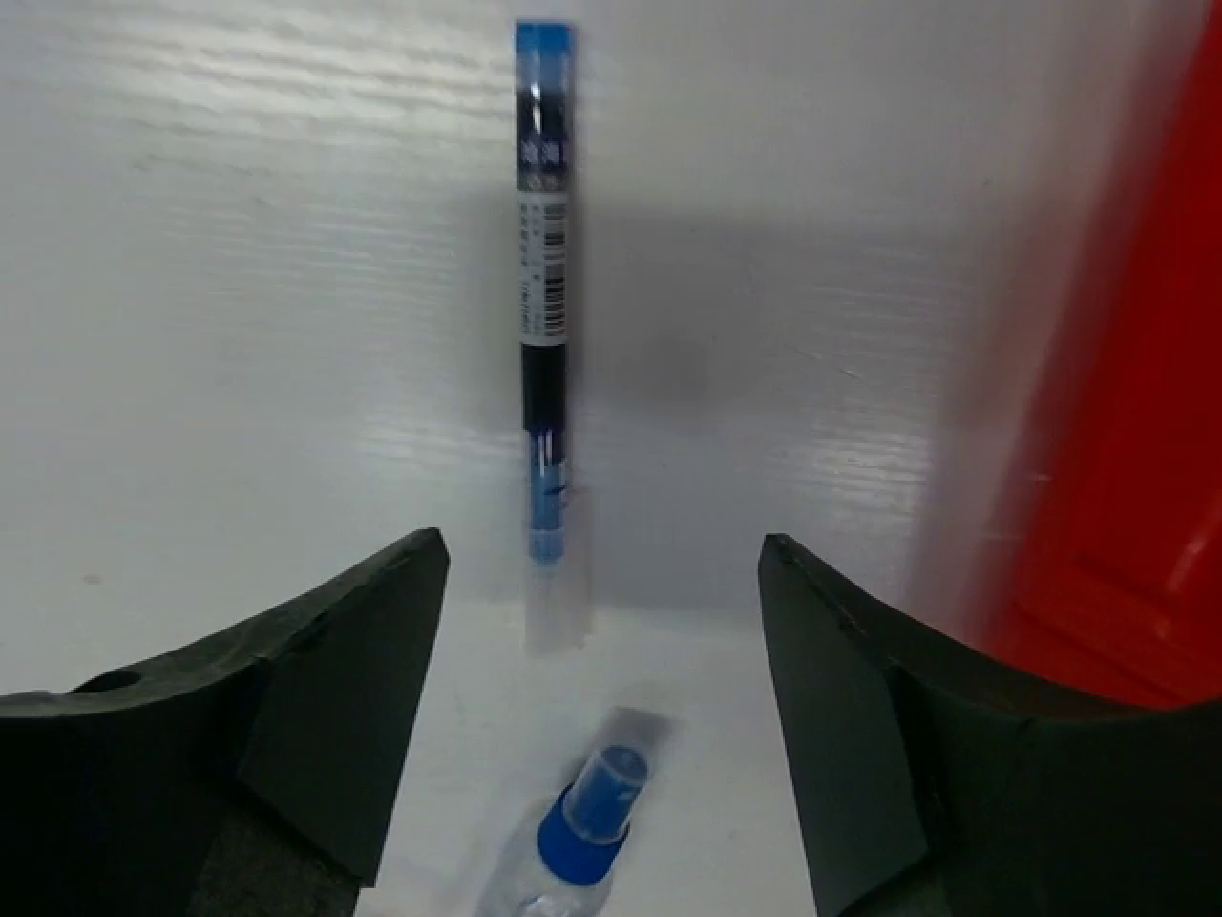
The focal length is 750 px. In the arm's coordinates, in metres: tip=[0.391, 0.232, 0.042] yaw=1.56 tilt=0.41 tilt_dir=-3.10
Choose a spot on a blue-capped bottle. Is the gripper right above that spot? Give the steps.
Blue-capped bottle: pixel (594, 828)
Where the gripper would land: (607, 478)
Offset right in the picture: about -0.004 m
Offset up in the picture: about -0.096 m
Picture right, in the arm's axes = (cos(yaw), sin(yaw)) = (cos(1.56), sin(1.56)) = (0.011, 1.000)
Picture up, in the arm's axes = (-sin(yaw), cos(yaw)) = (-1.000, 0.011)
Move = offset right * picture right + offset up * picture up = -0.004 * (0.011, 1.000) + (-0.096) * (-1.000, 0.011) = (0.096, -0.005) m
Target = tip + move = (0.391, 0.232) + (0.096, -0.005) = (0.487, 0.227) m
Length of the move = sqrt(0.096^2 + (-0.005)^2) = 0.096 m
Lined up (within 0.02 m)? 0.096 >= 0.02, so no
